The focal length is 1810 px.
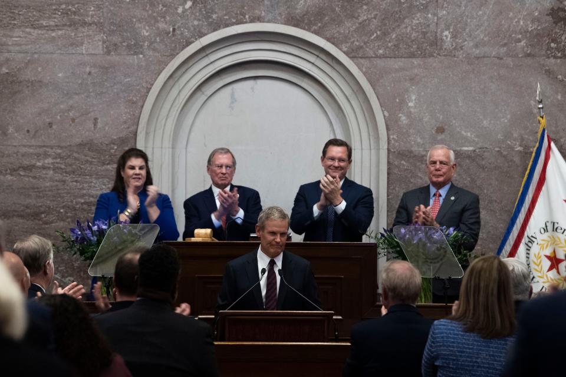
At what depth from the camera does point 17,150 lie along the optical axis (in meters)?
16.6

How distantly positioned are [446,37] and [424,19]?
0.27m

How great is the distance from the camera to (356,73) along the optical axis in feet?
55.0

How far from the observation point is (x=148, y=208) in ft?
43.9

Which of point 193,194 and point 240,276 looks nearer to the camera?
point 240,276

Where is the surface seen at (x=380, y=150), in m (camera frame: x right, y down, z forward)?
(0.90, -0.35, 16.66)

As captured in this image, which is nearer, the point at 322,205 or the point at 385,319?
the point at 385,319

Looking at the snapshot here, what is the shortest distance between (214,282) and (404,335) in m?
4.97

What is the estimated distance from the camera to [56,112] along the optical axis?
16625 millimetres

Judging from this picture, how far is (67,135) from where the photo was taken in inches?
653

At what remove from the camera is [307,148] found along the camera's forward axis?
17.5m

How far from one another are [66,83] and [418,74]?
325cm

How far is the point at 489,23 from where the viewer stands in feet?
55.4

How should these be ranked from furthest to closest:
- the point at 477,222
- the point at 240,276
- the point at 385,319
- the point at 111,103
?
1. the point at 111,103
2. the point at 477,222
3. the point at 240,276
4. the point at 385,319

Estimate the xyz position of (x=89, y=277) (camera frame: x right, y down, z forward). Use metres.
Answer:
(-1.76, 0.81, 16.48)

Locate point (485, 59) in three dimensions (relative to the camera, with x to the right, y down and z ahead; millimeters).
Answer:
(1888, -1201, 16844)

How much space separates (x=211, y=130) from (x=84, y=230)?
4.64m

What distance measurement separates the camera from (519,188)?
1666 centimetres

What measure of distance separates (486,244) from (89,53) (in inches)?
160

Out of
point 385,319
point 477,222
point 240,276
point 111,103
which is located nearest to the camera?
point 385,319

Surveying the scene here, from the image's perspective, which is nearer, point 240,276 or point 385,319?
point 385,319

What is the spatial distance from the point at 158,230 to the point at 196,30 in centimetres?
485

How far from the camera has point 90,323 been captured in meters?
5.34
